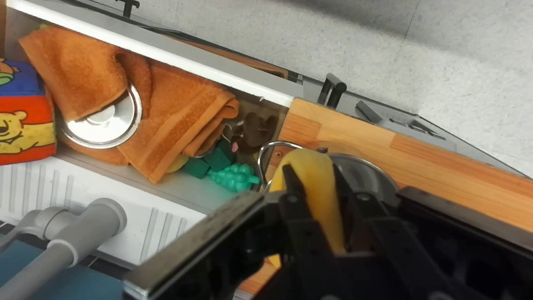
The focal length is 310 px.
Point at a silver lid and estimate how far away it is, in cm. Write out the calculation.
Location: (108, 125)
Edge pixels: (74, 142), (141, 105)
Apparent size = √((141 − 74)² + (142 − 105)²) = 77 px
True size ≈ 9.5 cm
Distance from the camera = focal length × true size / apparent size = 310 × 9.5 / 77 = 38.2 cm
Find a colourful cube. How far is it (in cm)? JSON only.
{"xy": [26, 108], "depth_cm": 32.2}
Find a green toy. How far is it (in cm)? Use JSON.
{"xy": [235, 177], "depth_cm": 45.1}
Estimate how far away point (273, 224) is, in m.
0.121
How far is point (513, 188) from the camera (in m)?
0.319
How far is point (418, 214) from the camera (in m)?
0.116
